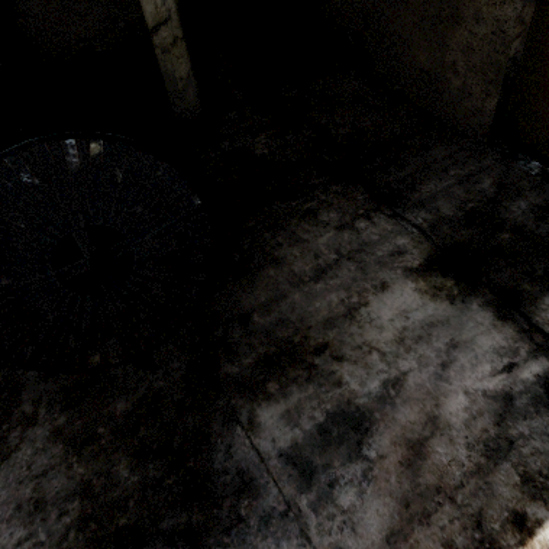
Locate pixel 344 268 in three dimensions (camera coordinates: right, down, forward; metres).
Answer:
(0.80, -0.09, 5.18)

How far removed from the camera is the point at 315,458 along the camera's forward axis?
3960 mm

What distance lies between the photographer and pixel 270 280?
521 cm

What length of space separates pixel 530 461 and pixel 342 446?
1.51 metres

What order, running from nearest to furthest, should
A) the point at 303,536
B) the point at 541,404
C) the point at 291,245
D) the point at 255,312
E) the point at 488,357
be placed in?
the point at 303,536
the point at 541,404
the point at 488,357
the point at 255,312
the point at 291,245

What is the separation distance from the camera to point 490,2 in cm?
512

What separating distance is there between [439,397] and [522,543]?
1.17 metres

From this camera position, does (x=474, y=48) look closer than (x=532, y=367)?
No

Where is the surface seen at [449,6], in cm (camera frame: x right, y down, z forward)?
(231, -353, 565)

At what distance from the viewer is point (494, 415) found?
13.0ft

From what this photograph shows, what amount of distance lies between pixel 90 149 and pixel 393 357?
3.19 meters

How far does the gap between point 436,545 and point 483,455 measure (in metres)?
0.78

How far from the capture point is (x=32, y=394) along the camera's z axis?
4689mm

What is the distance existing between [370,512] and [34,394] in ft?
10.6

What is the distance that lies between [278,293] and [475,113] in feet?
12.6

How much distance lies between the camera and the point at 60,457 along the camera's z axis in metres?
4.27

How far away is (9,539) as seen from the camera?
392 centimetres

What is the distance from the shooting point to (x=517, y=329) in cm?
443

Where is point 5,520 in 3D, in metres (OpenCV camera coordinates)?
(-2.09, 1.91, 4.01)

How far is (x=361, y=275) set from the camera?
5.09m

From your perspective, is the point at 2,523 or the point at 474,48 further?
the point at 474,48

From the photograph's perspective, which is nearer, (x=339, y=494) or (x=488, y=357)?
(x=339, y=494)

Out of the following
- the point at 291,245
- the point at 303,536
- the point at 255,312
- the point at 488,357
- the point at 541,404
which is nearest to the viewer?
the point at 303,536
